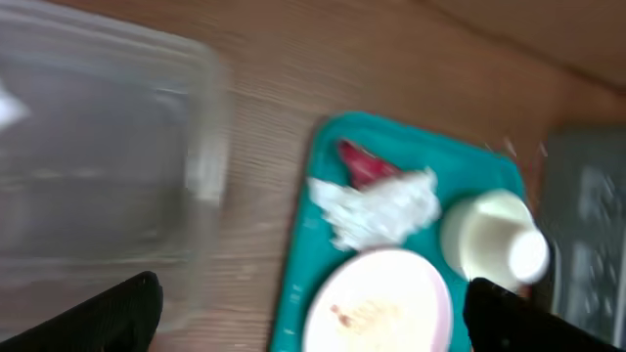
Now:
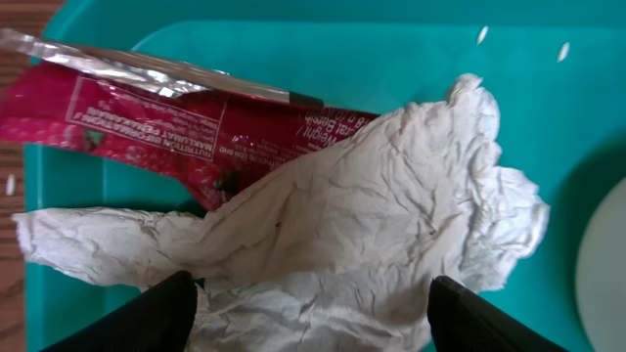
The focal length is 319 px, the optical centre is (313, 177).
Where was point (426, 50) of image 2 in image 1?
[419, 155]
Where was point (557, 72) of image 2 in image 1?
[450, 171]
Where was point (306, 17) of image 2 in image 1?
[390, 137]
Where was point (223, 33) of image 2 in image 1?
[366, 135]
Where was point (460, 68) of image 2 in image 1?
[426, 163]
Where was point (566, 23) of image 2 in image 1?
[456, 157]
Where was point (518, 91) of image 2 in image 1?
[440, 174]
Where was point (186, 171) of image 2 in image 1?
[356, 178]
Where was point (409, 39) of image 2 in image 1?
[415, 151]
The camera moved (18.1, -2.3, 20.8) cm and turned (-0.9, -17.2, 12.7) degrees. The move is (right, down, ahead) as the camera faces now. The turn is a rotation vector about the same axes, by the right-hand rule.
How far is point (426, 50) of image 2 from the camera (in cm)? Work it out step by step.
Same point in image 1: (419, 155)
Lens distortion: small
Corrected for the turn = (419, 155) rotated by (0.9, 17.2, -12.7) degrees = (531, 108)
Shift in x = 531 - 426 = 105 px
Pixels from centre = 531 - 313 = 218 px
Depth = (focal length × move right - pixels from centre × move ahead) / shift = (319 × 18.1 - 218 × 20.8) / 105 = (5773.9 - 4534.4) / 105 = 1239.5 / 105 = 11.8 cm
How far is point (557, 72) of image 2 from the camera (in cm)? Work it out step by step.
Same point in image 1: (450, 171)
Lens distortion: small
Corrected for the turn = (450, 171) rotated by (0.9, 17.2, -12.7) degrees = (577, 116)
Shift in y = 116 - 72 = 44 px
Pixels from centre = 116 - 177 = -61 px
Depth = (focal length × move down - pixels from centre × move ahead) / shift = (319 × (-2.3) - (-61) × 20.8) / 44 = (-733.7 - (-1268.8)) / 44 = 535.1 / 44 = 12.2 cm
